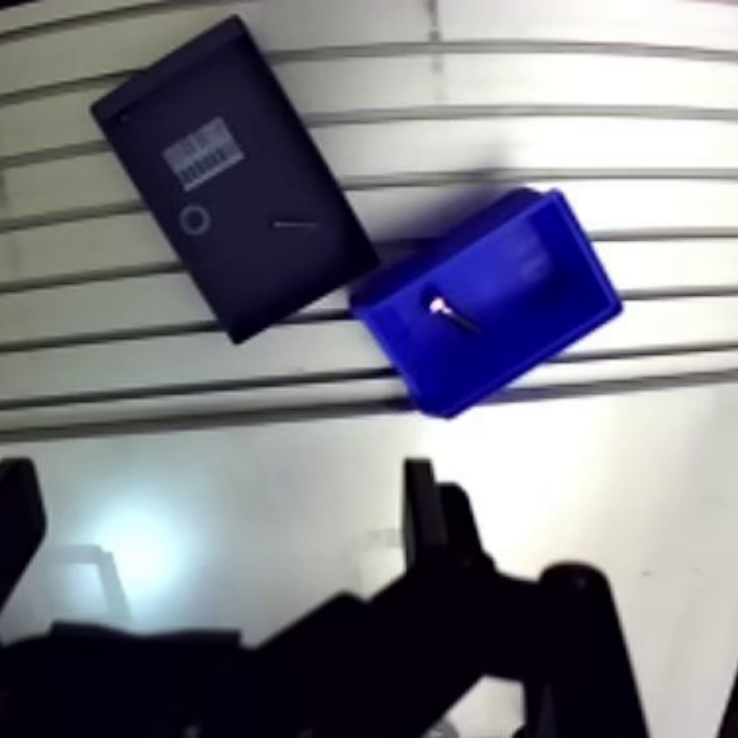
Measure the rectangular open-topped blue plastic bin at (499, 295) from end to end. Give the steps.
Actual size ~ 16.8 cm
Edges: (392, 360), (586, 240)
Size in the image = sqrt((586 - 392)**2 + (360 - 240)**2) = 228 px
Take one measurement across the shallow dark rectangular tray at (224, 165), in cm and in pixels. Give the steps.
Actual size ~ 12.7 cm
Edges: (160, 225), (309, 137)
Size in the image = sqrt((309 - 160)**2 + (225 - 137)**2) = 173 px
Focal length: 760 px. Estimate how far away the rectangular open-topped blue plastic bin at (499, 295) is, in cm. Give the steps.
Distance from the camera = focal length * actual size / size in the image = 760 * 16.8 / 228 = 56.0 cm
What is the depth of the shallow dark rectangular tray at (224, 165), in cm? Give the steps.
Distance from the camera = focal length * actual size / size in the image = 760 * 12.7 / 173 = 55.8 cm
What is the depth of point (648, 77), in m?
0.520
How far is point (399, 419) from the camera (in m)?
0.598
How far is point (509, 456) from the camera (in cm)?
61.9
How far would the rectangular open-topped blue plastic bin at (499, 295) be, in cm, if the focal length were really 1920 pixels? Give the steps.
Distance from the camera = focal length * actual size / size in the image = 1920 * 16.8 / 228 = 141.5 cm
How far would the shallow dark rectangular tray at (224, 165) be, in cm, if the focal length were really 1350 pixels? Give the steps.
Distance from the camera = focal length * actual size / size in the image = 1350 * 12.7 / 173 = 99.1 cm
